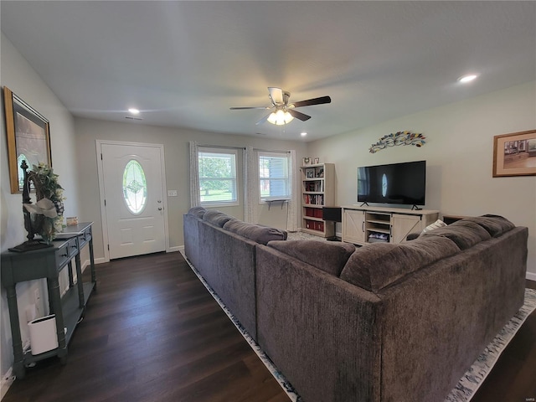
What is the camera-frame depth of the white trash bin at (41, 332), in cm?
159.3
